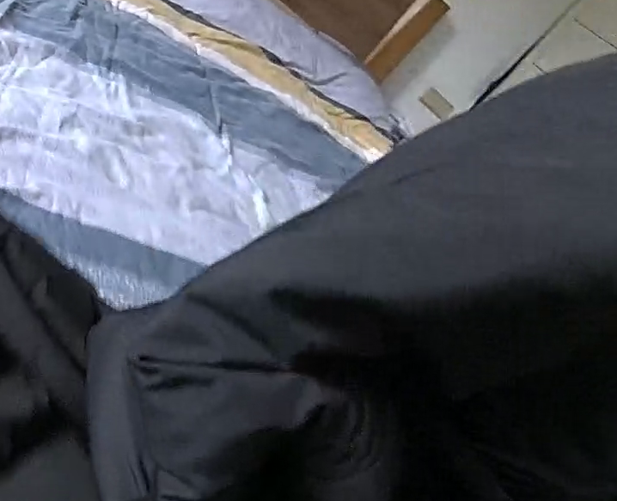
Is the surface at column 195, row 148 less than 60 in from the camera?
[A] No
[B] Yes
B

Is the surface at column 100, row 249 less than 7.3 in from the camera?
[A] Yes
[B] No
B

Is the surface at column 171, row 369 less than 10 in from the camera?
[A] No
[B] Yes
B

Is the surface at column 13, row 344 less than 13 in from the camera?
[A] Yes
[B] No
A

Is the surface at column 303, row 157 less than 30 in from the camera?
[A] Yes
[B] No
B

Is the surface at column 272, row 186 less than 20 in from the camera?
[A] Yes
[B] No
B

